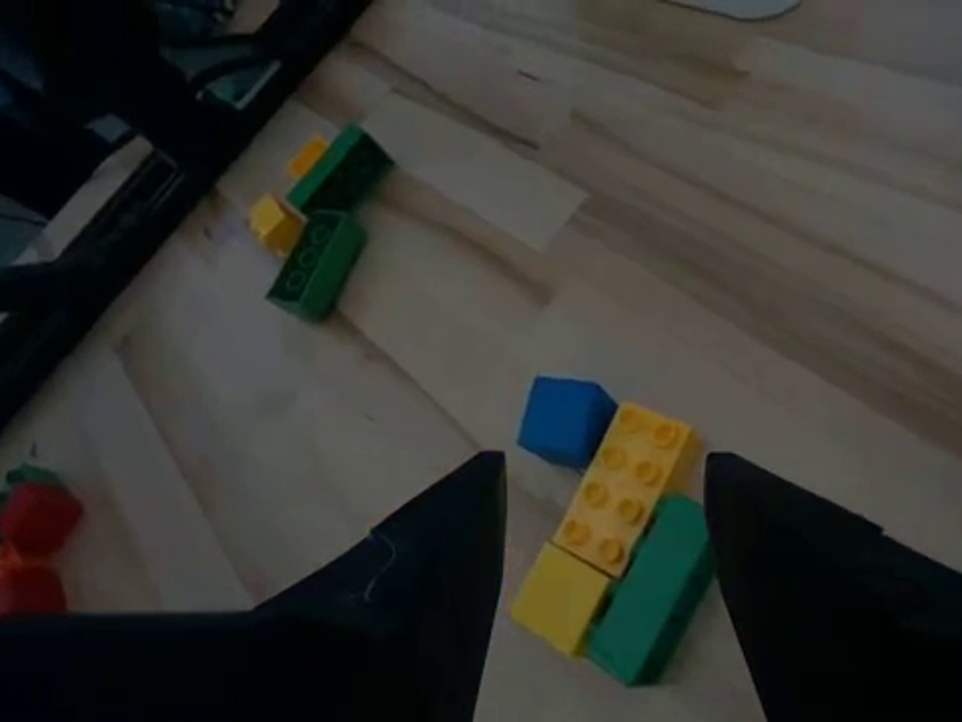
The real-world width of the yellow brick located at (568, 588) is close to 29 mm.
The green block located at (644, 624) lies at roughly 217 mm from the camera.
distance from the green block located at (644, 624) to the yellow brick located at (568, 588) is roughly 31 mm
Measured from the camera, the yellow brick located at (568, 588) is 234 mm away.
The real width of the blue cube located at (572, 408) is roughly 34 mm.
